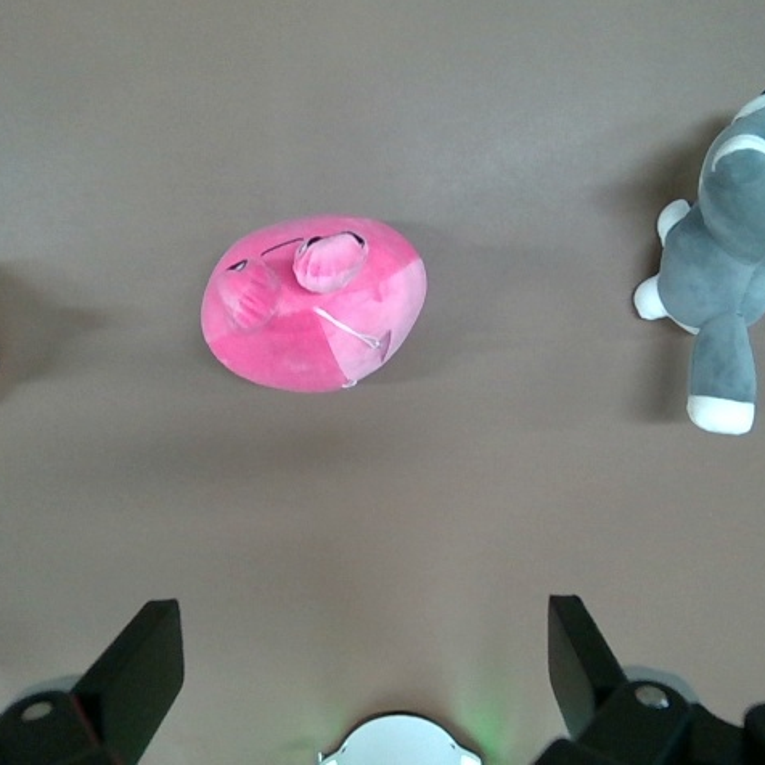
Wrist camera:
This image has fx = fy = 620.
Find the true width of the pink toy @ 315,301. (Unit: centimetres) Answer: 17.7 centimetres
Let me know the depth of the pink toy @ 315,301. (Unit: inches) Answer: 17.7 inches
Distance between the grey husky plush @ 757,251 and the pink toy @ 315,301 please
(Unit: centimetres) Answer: 33.9 centimetres
